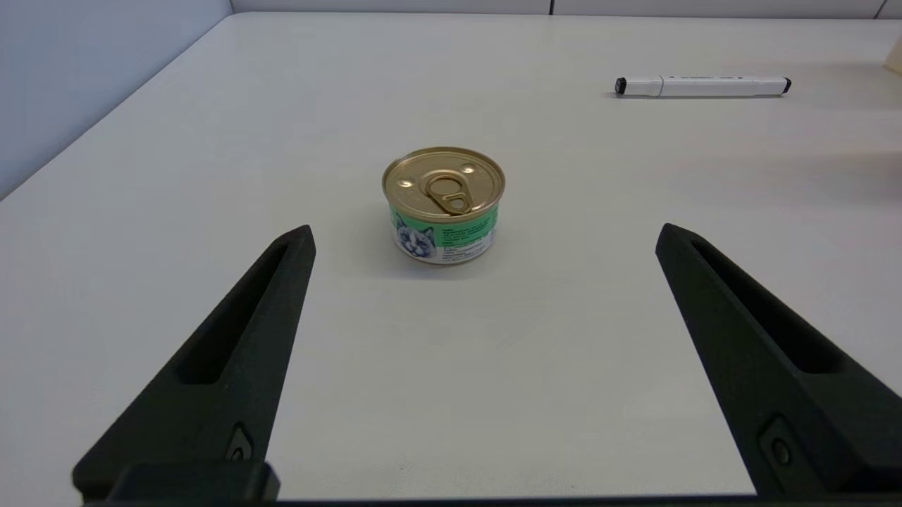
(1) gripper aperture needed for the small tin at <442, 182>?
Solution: Approximately 0.054 meters.
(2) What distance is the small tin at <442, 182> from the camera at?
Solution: Approximately 0.246 meters.
